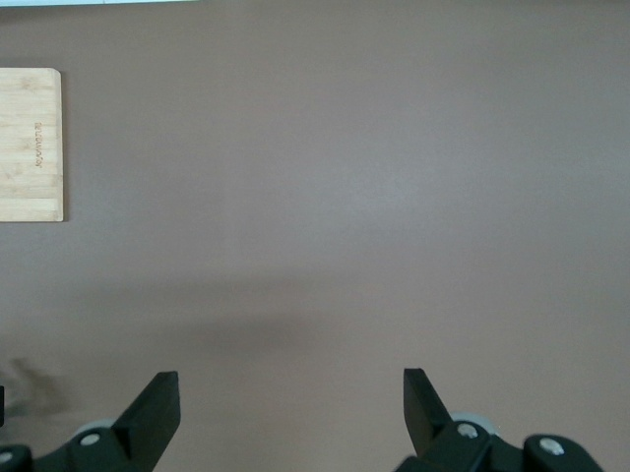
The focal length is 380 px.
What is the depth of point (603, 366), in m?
0.61
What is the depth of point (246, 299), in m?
0.61
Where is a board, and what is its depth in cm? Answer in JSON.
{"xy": [31, 151], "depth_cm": 59.5}
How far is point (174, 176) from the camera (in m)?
0.61
